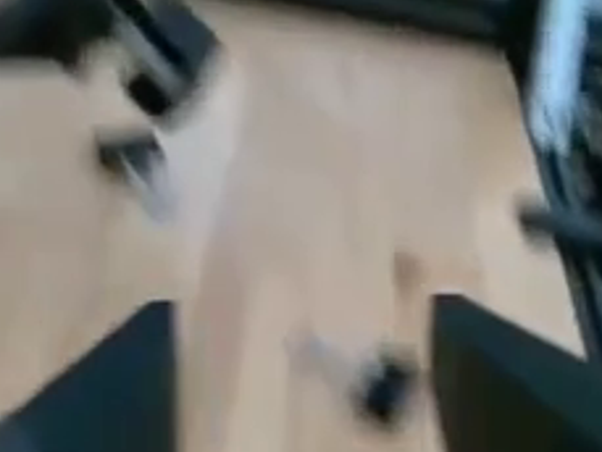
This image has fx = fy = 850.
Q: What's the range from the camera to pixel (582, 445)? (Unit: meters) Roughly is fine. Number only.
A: 0.07
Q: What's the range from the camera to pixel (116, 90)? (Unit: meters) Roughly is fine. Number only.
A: 0.50
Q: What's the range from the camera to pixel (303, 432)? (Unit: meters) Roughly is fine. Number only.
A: 0.35
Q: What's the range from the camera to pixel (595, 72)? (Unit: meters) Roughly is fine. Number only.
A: 0.65
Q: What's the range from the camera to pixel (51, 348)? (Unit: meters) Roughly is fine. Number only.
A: 0.35
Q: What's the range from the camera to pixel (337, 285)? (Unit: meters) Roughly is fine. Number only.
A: 0.42
